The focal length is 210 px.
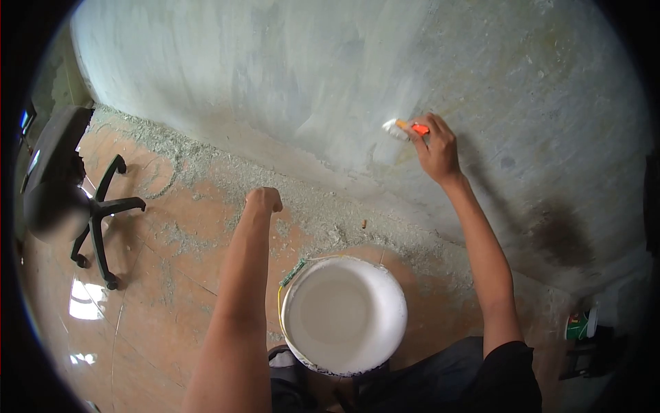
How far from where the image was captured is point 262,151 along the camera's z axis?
674 mm

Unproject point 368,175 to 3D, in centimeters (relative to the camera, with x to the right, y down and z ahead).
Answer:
(9.0, -7.9, 61.0)

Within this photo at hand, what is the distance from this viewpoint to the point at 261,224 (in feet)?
1.06

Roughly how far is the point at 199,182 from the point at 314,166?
43.4 centimetres

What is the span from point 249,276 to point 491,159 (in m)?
0.53

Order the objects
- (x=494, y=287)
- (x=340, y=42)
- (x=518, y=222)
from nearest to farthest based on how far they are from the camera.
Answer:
(x=494, y=287)
(x=340, y=42)
(x=518, y=222)

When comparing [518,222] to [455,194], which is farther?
[518,222]

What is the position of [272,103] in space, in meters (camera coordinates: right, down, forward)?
(-0.163, -0.250, 0.471)

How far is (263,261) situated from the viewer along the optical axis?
0.929 ft

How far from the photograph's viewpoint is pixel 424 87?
1.071ft

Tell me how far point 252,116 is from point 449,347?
0.75 metres

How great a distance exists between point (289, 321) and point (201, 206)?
49.8cm

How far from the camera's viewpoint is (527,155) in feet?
1.11

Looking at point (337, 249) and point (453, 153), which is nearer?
point (453, 153)

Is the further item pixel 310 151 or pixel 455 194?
pixel 310 151

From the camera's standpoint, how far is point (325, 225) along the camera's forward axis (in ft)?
2.30

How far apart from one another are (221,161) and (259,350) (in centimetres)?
72.2

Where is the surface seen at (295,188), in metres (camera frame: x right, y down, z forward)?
(-0.147, -0.051, 0.730)

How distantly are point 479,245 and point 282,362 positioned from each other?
56.0 cm

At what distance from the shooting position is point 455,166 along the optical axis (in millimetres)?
302

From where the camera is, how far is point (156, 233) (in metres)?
0.53

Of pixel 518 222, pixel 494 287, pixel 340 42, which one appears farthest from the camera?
pixel 518 222

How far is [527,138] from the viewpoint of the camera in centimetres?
30.4
